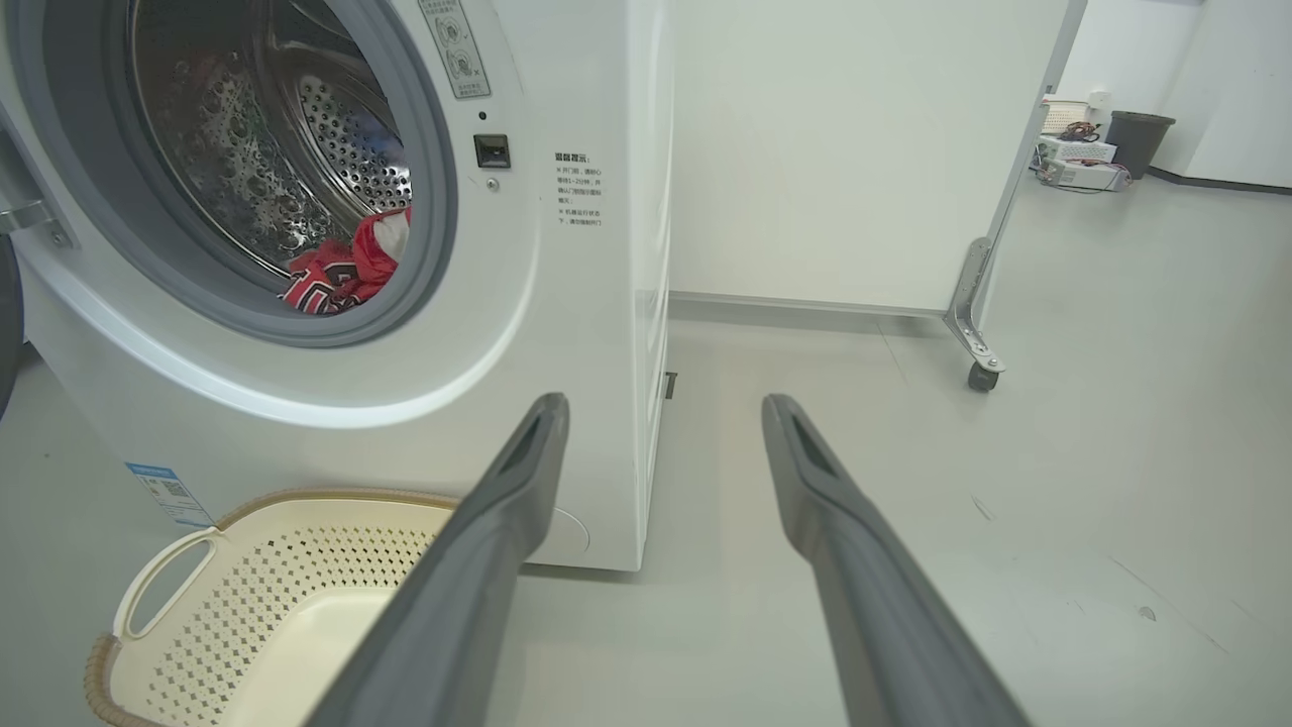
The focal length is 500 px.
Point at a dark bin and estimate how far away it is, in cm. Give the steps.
Position in the image: (1137, 129)
Opposite edges: (1110, 124), (1156, 150)
Size in pixels = √((1156 − 1110)² + (150 − 124)²) = 53 px
Actual size ≈ 22.9 cm
Depth = focal length × actual size / size in pixels = 500 × 22.9 / 53 = 216.0 cm
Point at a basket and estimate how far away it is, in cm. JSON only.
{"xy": [235, 657], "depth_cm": 43.6}
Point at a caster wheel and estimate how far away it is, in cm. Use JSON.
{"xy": [984, 377], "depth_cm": 83.9}
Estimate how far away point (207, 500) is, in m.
0.520
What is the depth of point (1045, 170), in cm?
211.4
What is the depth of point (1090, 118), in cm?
225.2
